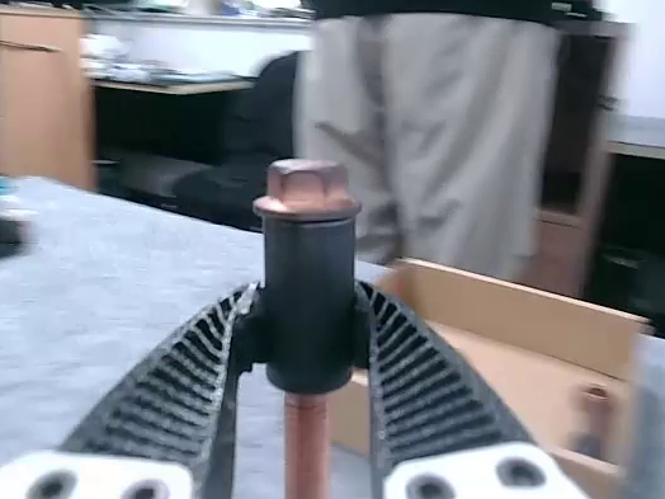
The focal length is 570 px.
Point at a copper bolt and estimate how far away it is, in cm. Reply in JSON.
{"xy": [306, 410], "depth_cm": 13.0}
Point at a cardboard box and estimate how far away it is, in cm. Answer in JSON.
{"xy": [539, 345], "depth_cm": 36.2}
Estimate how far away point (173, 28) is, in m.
2.16
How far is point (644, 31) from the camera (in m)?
1.45
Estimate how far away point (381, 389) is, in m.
0.10
